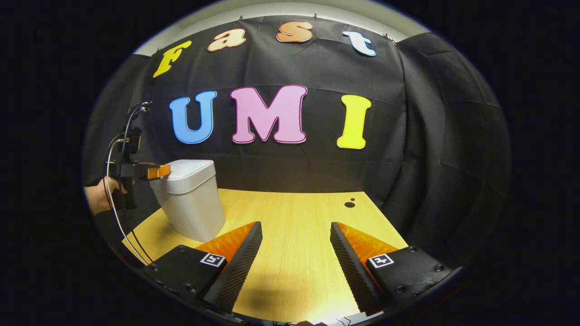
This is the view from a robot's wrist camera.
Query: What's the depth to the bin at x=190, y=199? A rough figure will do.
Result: That's 32 centimeters.
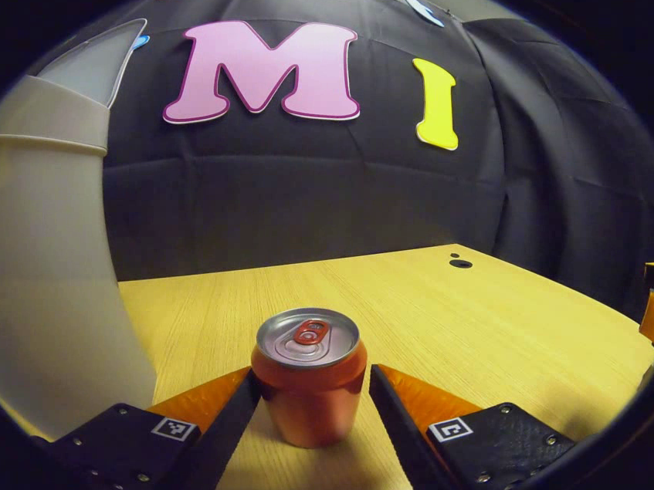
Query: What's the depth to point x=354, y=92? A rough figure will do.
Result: That's 41 centimeters.
